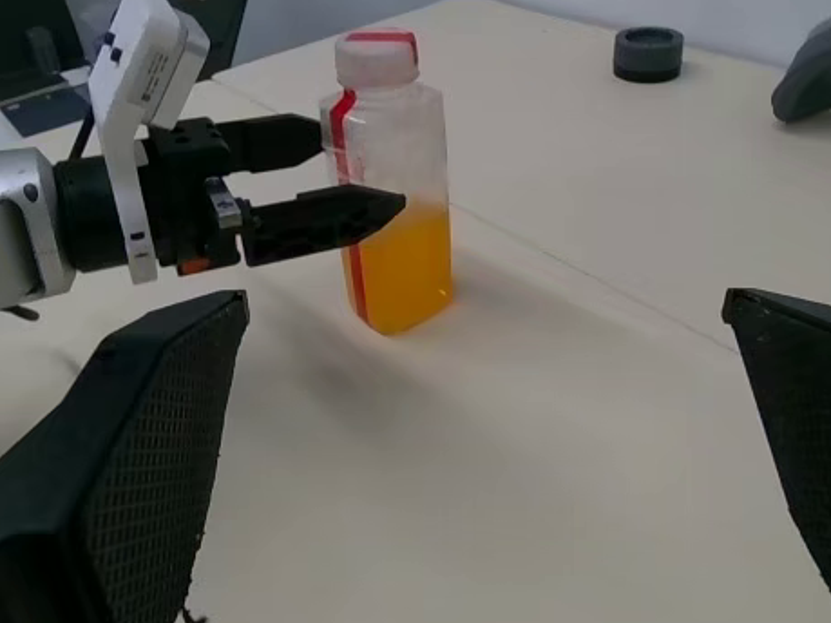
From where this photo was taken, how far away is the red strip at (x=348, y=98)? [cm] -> 32.9 cm
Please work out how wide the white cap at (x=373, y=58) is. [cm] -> 3.6 cm
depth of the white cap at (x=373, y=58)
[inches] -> 12.5 in
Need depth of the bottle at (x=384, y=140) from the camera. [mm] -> 332 mm
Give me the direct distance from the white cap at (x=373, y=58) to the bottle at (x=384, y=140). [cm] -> 3.8 cm
